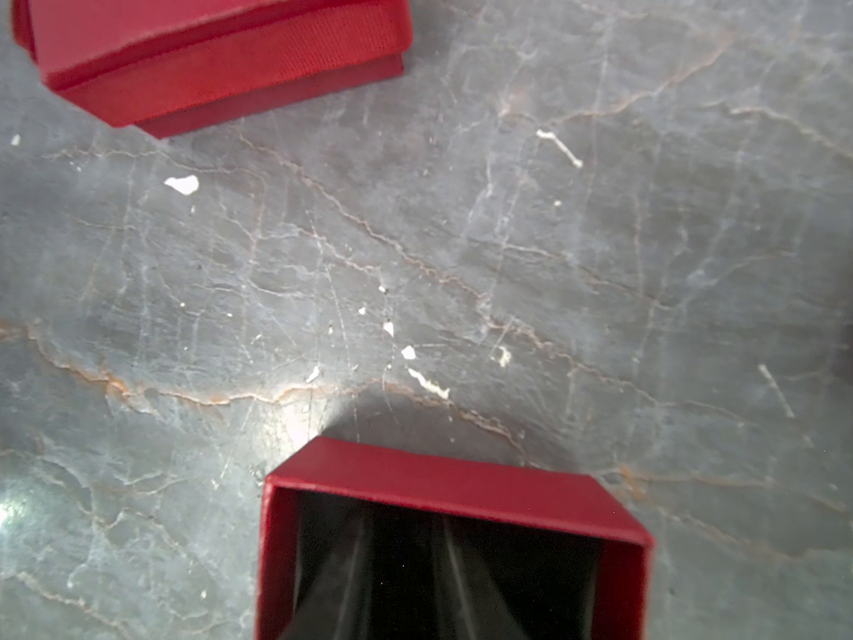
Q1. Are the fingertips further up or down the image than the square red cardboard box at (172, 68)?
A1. The fingertips are further down in the image.

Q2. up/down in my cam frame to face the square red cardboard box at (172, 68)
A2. I'd say up.

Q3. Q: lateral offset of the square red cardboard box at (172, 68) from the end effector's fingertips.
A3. 2.2 inches left, approximately.

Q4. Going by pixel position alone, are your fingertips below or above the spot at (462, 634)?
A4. The fingertips appear above the spot at (462, 634) in the photo.

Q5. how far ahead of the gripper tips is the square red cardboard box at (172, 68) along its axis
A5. 1.5 inches ahead.

